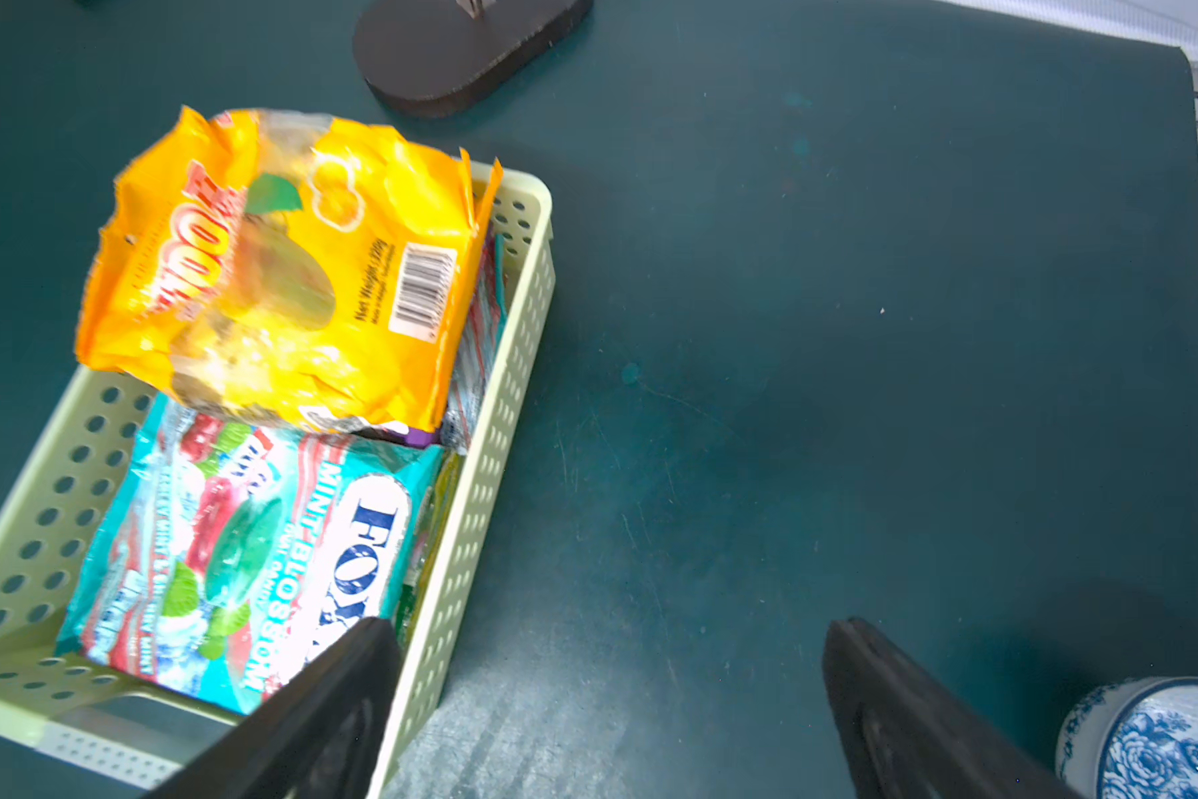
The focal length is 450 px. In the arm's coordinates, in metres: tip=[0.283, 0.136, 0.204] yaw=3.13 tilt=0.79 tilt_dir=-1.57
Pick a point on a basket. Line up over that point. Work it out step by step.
Basket: at (75, 709)
Spot straight below the gripper: (607, 584)
Error right in the image ≈ -0.230 m
Error up in the image ≈ -0.046 m
Image right, in the arm's axes = (cos(yaw), sin(yaw)) = (cos(3.13), sin(3.13)) = (-1.000, 0.012)
Image up, in the arm's axes = (-sin(yaw), cos(yaw)) = (-0.012, -1.000)
Move = error right · image right + error up · image up = -0.230 · (-1.000, 0.012) + (-0.046) · (-0.012, -1.000) = (0.231, 0.043) m
Target = tip + move = (0.283, 0.136) + (0.231, 0.043) = (0.514, 0.179) m
Distance to move = √(0.231² + 0.043²) = 0.235 m
Lined up already (within 0.02 m)? 0.235 ≥ 0.02, so no
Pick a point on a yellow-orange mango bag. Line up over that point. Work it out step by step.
Yellow-orange mango bag: at (283, 273)
Spot straight below the gripper: (607, 584)
Error right in the image ≈ -0.145 m
Error up in the image ≈ 0.126 m
Image right, in the arm's axes = (cos(yaw), sin(yaw)) = (cos(3.13), sin(3.13)) = (-1.000, 0.012)
Image up, in the arm's axes = (-sin(yaw), cos(yaw)) = (-0.012, -1.000)
Move = error right · image right + error up · image up = -0.145 · (-1.000, 0.012) + 0.126 · (-0.012, -1.000) = (0.143, -0.128) m
Target = tip + move = (0.283, 0.136) + (0.143, -0.128) = (0.426, 0.008) m
Distance to move = √(0.143² + (-0.128)²) = 0.192 m
Lined up already (within 0.02 m)? 0.192 ≥ 0.02, so no
